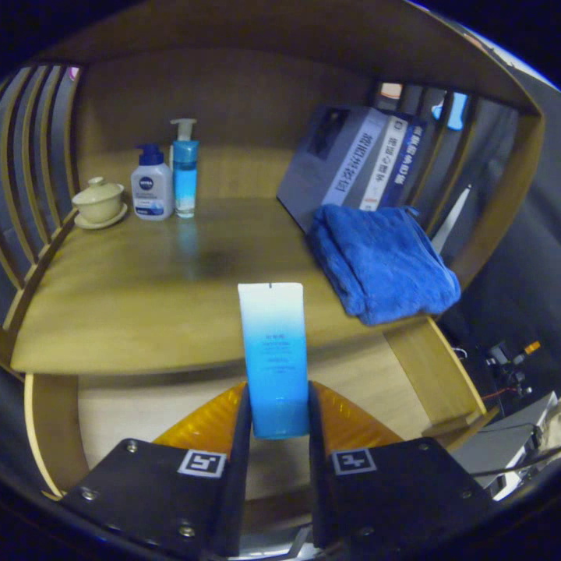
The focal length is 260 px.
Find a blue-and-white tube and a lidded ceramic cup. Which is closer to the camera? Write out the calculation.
Blue-and-white tube: pixel (274, 355), depth ≈ 12.8 cm
Lidded ceramic cup: pixel (98, 202), depth ≈ 27.3 cm
Comparison: 12.8 < 27.3
Answer: blue-and-white tube
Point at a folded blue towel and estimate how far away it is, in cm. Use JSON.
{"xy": [380, 265], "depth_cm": 26.1}
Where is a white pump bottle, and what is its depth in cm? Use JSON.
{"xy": [151, 185], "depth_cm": 30.1}
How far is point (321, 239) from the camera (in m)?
0.316
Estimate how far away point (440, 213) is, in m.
0.307
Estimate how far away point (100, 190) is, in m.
0.276
